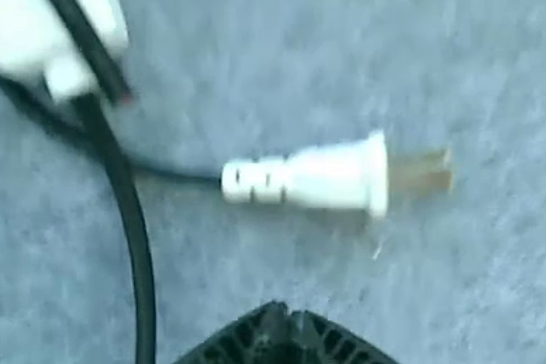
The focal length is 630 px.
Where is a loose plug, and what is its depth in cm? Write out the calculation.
Position in the image: (328, 176)
Opposite edges: (236, 203), (449, 160)
Size in pixels = sqrt((449 - 236)^2 + (203 - 160)^2) = 217 px
True size: about 5.5 cm
Distance from the camera = focal length * true size / size in pixels = 630 * 5.5 / 217 = 16.0 cm
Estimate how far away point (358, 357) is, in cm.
11.1
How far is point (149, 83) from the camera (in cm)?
16.0
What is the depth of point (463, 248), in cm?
16.9
